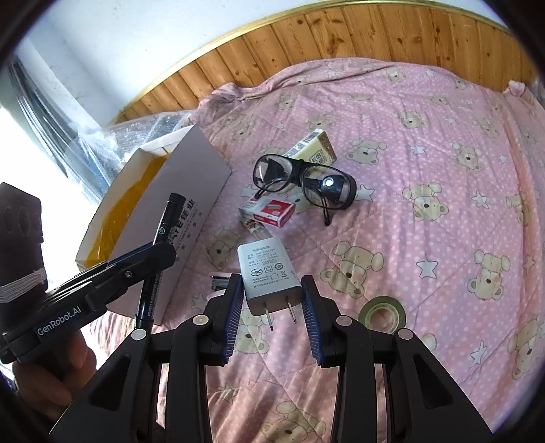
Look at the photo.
Taking 40 millimetres as the threshold, is the spot at (163, 343) beyond it from the camera? Return a boolean.
True
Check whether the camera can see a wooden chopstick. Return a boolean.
False
Need to know how much deeper the spot at (263, 49) is than the white charger near (267, 269). Report lengths in mm. It may not be in the frame, in which case answer missing.
304 millimetres
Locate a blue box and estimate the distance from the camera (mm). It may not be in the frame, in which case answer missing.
missing
Order the spot at (201, 299) and the spot at (429, 246) by distance to the camera: which is closest?
The spot at (429, 246)
